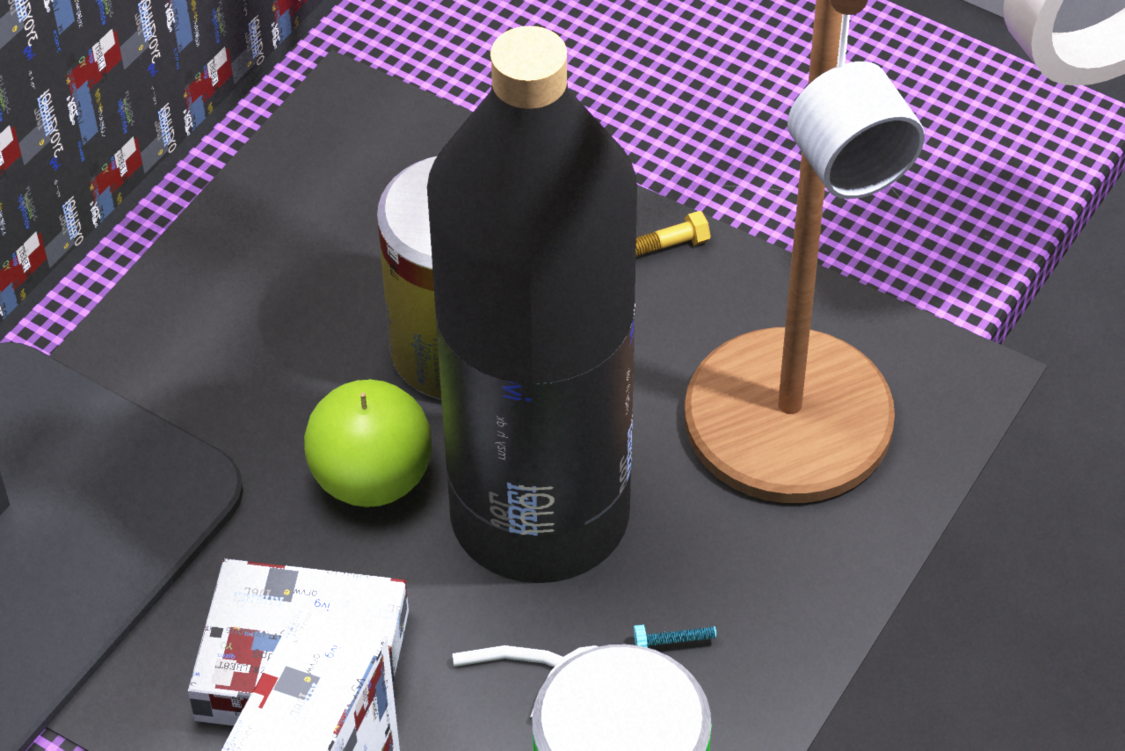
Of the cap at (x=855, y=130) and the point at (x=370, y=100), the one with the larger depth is the point at (x=370, y=100).
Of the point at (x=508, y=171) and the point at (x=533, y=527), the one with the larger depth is the point at (x=533, y=527).
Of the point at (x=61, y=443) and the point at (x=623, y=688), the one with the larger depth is the point at (x=61, y=443).
